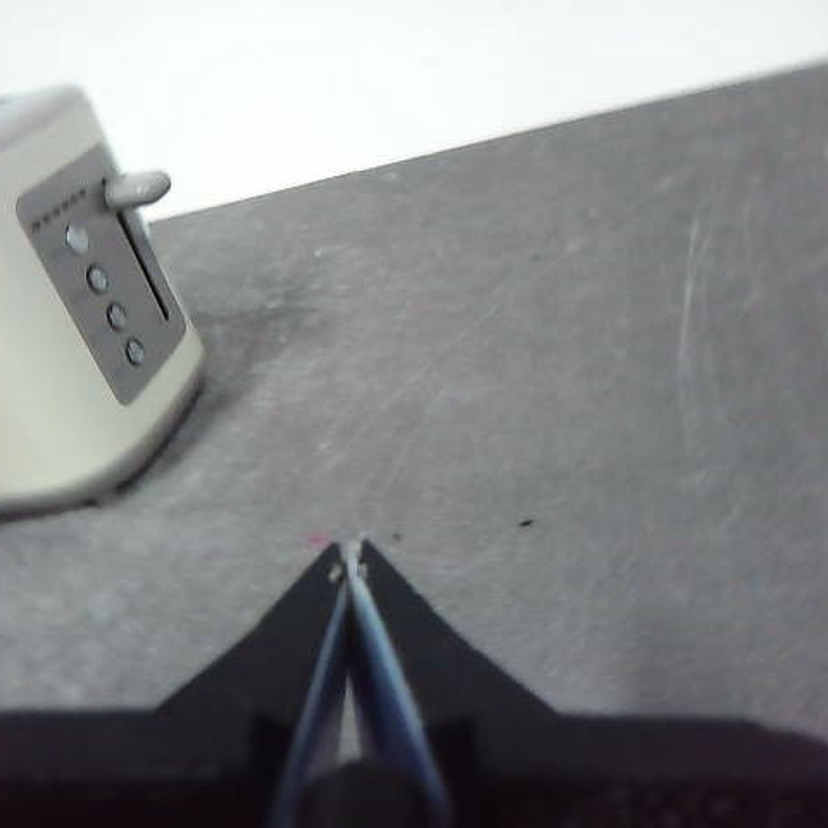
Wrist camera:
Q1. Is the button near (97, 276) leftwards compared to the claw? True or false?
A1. true

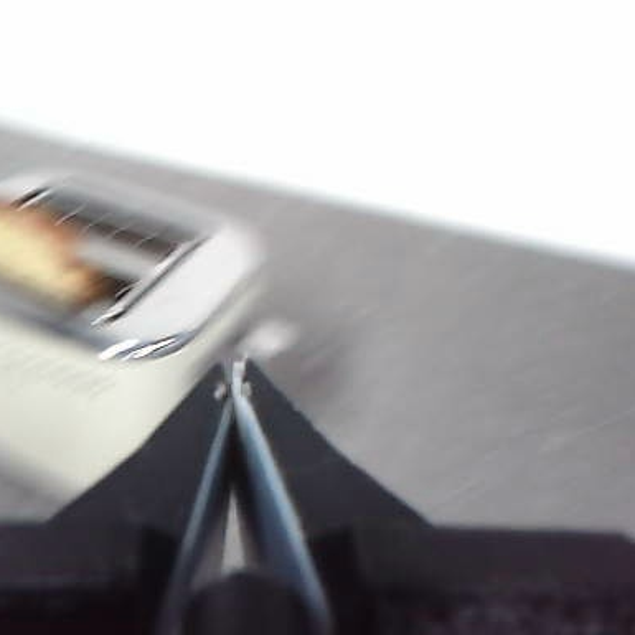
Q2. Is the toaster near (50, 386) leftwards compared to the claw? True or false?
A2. true

